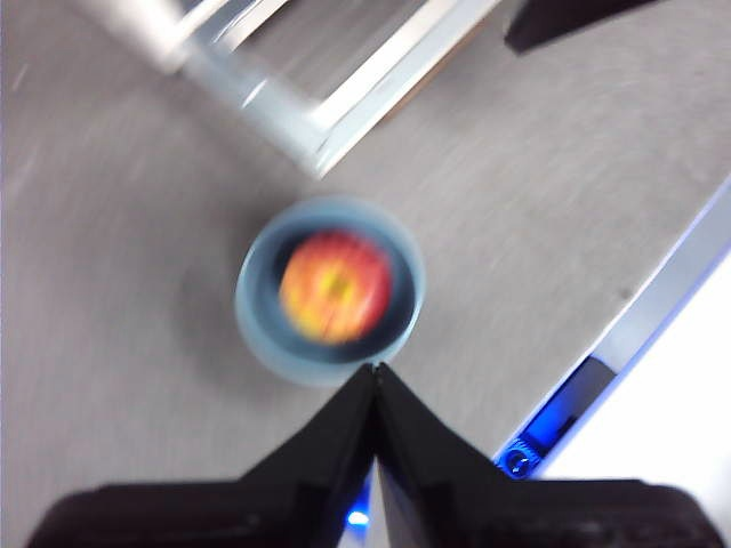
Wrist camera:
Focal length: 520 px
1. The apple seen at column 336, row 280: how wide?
Roughly 7 centimetres
